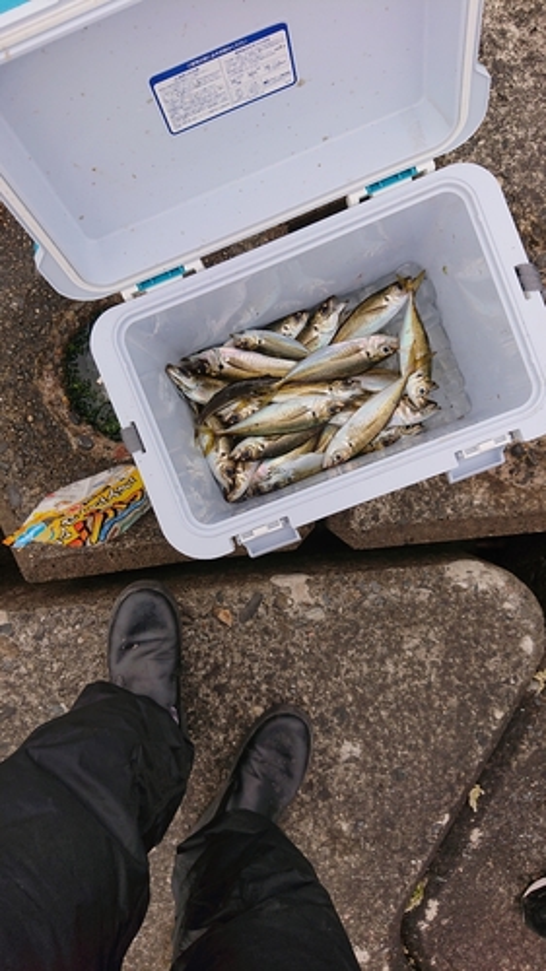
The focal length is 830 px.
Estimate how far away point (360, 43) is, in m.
0.775
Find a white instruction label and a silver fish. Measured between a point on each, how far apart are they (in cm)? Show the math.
White instruction label: at (224, 78), depth ≈ 75.4 cm
Silver fish: at (288, 416), depth ≈ 102.4 cm
Offset in the image plane ≈ 29.3 cm
Depth offset = 102.4 - 75.4 = 27.0 cm
Straight-line distance = sqrt(offset in the image plane^2 + depth offset^2) = sqrt(29.3^2 + 27.0^2) = 39.8 cm
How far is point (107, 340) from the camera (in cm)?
90.1
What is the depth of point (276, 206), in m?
0.870
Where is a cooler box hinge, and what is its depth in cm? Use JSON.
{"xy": [389, 183], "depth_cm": 88.3}
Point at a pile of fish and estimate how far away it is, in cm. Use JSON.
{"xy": [309, 391], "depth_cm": 102.9}
